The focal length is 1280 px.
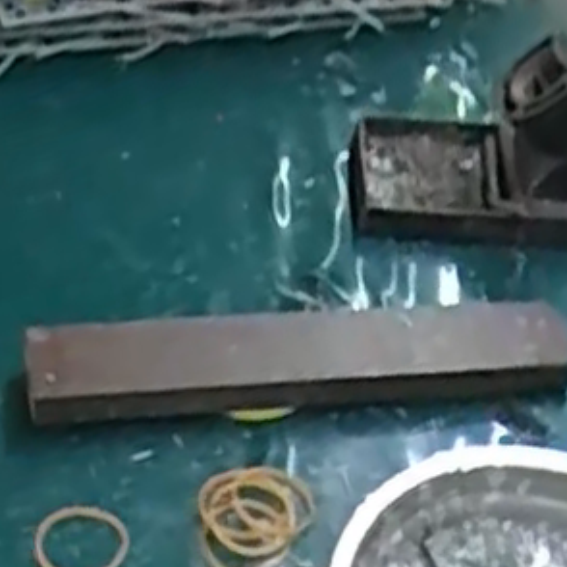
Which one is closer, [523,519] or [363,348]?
[523,519]

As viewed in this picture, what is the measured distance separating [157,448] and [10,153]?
17.9 centimetres

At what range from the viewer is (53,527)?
0.416m

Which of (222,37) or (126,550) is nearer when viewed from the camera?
(126,550)

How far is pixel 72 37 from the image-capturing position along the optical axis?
1.979 feet

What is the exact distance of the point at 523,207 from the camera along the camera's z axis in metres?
0.535

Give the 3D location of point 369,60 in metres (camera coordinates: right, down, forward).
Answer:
(0.042, -0.110, 0.640)

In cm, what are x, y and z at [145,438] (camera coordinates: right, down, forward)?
(-4.8, 5.4, 44.2)

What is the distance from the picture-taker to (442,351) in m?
0.462

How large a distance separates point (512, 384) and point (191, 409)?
0.117m

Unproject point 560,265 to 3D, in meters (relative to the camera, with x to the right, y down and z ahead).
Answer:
(0.111, -0.007, 0.528)

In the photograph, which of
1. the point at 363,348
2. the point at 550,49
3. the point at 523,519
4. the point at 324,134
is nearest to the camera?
the point at 523,519

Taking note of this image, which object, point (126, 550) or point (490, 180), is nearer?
point (126, 550)

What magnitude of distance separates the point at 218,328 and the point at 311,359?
0.035m

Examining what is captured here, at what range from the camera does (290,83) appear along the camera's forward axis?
608 mm

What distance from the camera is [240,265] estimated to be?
51.6 centimetres

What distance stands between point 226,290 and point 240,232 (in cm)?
4.0

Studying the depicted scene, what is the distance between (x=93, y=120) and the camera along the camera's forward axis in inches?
22.67

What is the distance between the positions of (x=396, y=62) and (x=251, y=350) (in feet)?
0.810

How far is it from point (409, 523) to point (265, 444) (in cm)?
6.8

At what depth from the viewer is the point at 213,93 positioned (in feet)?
1.969

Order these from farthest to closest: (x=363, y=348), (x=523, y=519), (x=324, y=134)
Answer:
(x=324, y=134) → (x=363, y=348) → (x=523, y=519)

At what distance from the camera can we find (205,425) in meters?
0.446
